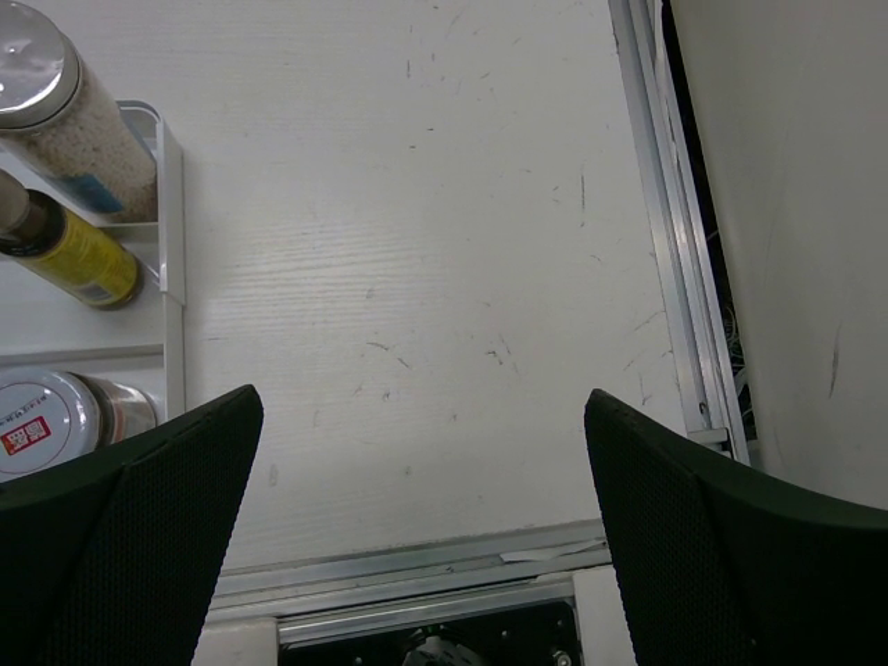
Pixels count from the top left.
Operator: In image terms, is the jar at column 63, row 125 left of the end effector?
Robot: Yep.
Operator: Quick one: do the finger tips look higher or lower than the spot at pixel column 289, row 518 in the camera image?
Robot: Higher.
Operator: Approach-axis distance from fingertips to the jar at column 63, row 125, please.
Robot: 158 mm.
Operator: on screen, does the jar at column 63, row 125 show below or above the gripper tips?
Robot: Above.
